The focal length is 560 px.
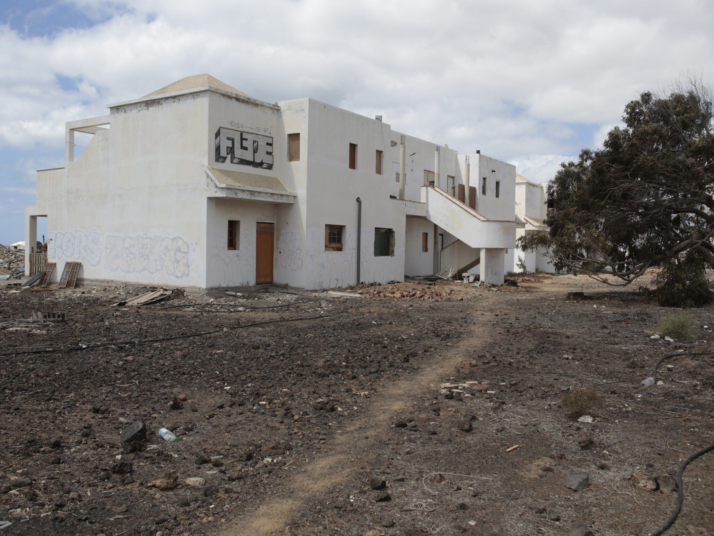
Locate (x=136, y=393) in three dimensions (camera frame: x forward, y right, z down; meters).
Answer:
(7.10, -2.80, 1.59)

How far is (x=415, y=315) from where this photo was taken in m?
15.3

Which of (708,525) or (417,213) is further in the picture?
(417,213)

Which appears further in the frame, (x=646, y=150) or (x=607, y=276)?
(x=607, y=276)

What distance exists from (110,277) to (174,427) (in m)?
17.5

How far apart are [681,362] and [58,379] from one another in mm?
9238

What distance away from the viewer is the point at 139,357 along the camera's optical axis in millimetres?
9066

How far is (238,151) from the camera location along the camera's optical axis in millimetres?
19468

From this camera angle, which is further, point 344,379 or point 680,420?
point 344,379

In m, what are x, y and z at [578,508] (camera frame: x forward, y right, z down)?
(4.24, 1.68, 1.82)

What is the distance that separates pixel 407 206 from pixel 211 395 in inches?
777

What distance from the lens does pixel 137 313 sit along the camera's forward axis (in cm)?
1485

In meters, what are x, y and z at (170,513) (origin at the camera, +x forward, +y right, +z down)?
(4.21, -1.41, 1.85)

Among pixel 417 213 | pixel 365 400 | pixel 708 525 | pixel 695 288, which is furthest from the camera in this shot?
pixel 417 213

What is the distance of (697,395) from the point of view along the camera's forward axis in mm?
7073

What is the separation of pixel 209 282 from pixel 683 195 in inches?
618

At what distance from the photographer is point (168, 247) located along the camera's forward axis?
1950cm

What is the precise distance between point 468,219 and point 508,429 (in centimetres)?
2024

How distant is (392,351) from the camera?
400 inches

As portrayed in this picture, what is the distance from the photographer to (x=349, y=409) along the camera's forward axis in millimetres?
6867

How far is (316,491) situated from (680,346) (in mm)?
8427

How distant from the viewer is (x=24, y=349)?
9215 millimetres

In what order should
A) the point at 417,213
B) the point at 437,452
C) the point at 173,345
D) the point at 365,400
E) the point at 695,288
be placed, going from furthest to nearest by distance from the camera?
the point at 417,213 → the point at 695,288 → the point at 173,345 → the point at 365,400 → the point at 437,452
